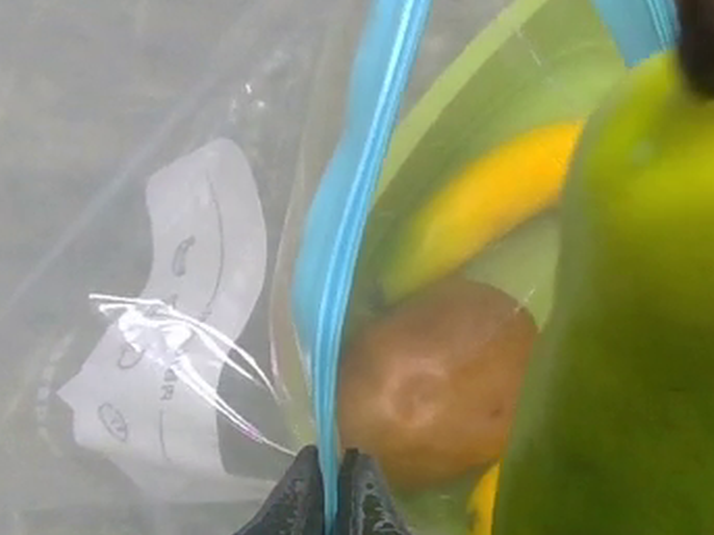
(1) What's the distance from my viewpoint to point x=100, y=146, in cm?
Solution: The depth is 35.4 centimeters.
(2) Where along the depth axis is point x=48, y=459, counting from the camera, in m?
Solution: About 0.320 meters.
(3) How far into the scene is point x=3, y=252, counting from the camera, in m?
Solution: Depth: 0.335 meters.
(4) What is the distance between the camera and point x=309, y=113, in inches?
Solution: Maybe 14.8 inches.
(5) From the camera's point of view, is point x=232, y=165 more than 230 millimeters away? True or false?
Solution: True.
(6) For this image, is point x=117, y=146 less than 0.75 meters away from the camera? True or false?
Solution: True.
